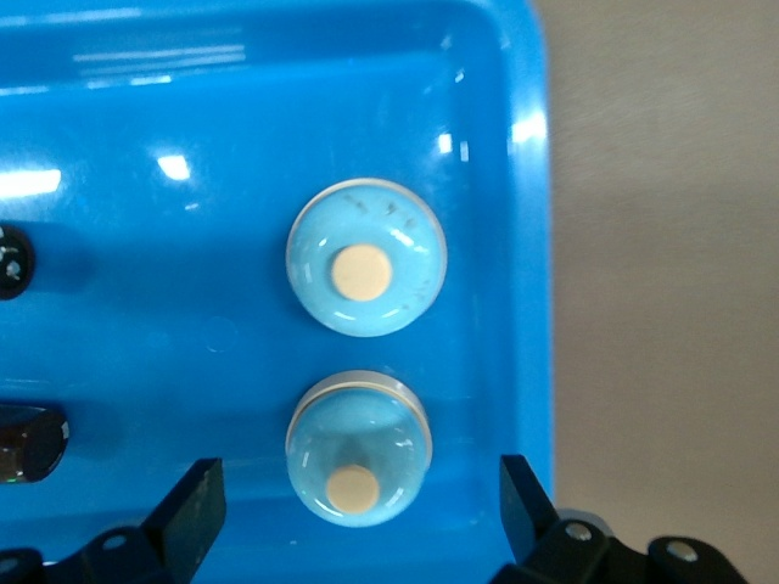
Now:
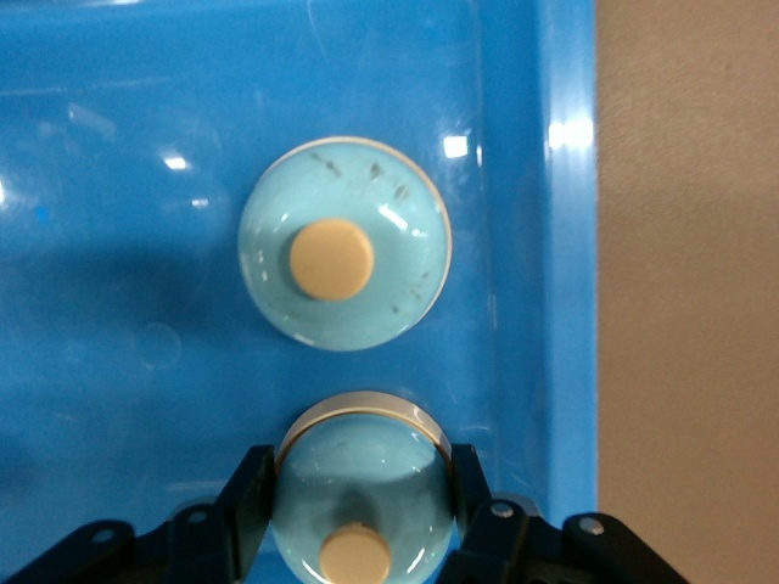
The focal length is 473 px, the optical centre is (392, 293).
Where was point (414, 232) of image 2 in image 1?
[419, 252]
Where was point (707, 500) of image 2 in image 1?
[642, 452]
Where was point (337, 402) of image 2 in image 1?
[358, 376]
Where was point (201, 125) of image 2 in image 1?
[256, 167]
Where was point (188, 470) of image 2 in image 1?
[240, 430]
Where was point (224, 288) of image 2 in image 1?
[271, 290]
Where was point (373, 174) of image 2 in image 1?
[390, 211]
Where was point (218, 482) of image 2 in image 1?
[264, 439]
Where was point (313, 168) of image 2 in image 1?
[346, 206]
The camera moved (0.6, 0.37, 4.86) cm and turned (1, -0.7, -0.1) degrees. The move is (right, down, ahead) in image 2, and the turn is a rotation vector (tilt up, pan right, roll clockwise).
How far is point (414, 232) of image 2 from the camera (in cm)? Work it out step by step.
Same point in image 1: (419, 252)
Lens distortion: small
Without the rotation = (419, 252) rotated by (-1, 0.7, 0.1) degrees = (425, 260)
Parallax in y = 260 - 232 = 28 px
Pixels from centre = 260 - 293 = -33 px
Depth = (focal length * move down - pixels from centre * move ahead) / parallax = (473 * 0.37 - (-33) * 4.86) / 28 = (175.01 - (-160.38)) / 28 = 335.39 / 28 = 12.0 cm
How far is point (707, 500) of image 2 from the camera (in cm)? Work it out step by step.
Same point in image 1: (642, 452)
Lens distortion: small
Without the rotation = (642, 452) rotated by (-1, 0.7, 0.1) degrees = (651, 463)
Parallax in x = 651 - 707 = -56 px
Pixels from centre = 651 - 392 = 259 px
Depth = (focal length * move right - pixels from centre * move ahead) / parallax = (473 * 0.6 - 259 * 4.86) / (-56) = (283.8 - 1258.74) / (-56) = -974.94 / (-56) = 17.4 cm
